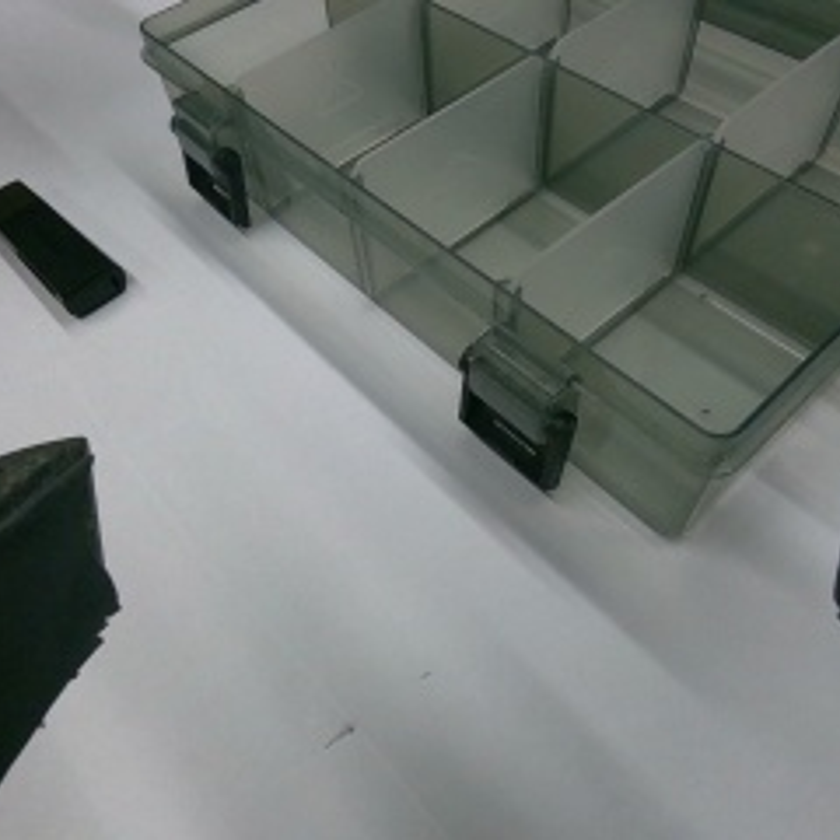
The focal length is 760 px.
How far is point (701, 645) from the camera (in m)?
0.144
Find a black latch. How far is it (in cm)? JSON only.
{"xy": [516, 411], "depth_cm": 14.9}
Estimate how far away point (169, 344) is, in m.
0.198
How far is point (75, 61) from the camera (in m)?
0.283
